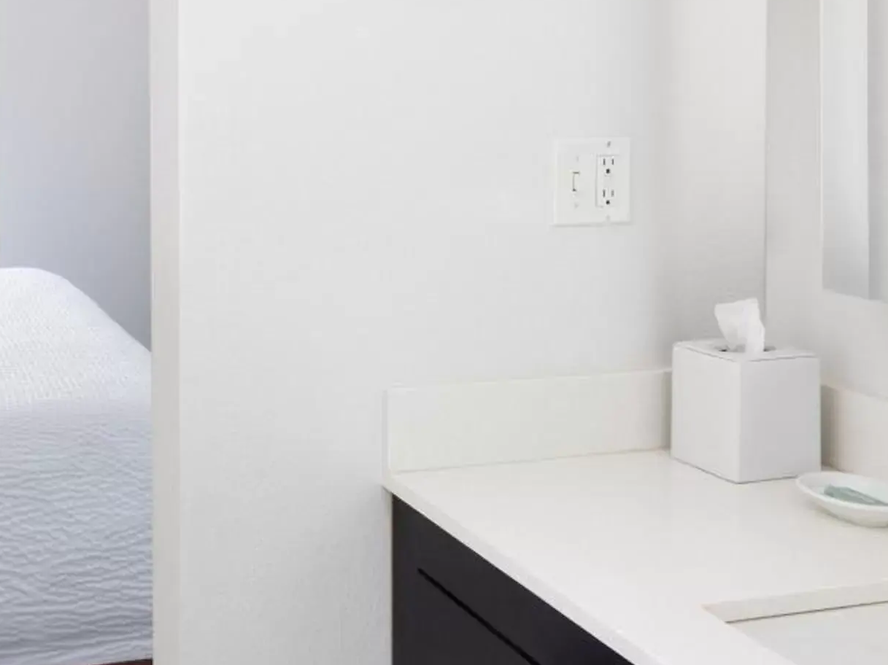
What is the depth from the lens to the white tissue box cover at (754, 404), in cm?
164.4
